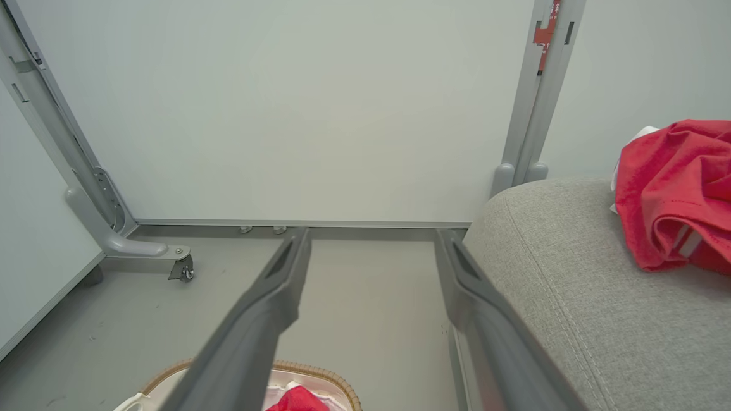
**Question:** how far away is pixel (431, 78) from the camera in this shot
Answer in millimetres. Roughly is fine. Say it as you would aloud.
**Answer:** six hundred fourteen millimetres

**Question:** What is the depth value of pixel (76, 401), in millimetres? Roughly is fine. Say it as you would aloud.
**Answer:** five hundred twelve millimetres

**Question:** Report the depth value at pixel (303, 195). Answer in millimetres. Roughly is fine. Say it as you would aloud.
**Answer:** seven hundred seventy-five millimetres

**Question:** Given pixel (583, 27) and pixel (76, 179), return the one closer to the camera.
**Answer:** pixel (583, 27)

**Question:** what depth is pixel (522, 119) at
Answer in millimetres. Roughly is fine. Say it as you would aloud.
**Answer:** six hundred thirty-eight millimetres

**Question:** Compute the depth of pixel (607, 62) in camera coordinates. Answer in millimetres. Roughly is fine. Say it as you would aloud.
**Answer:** five hundred seventy millimetres

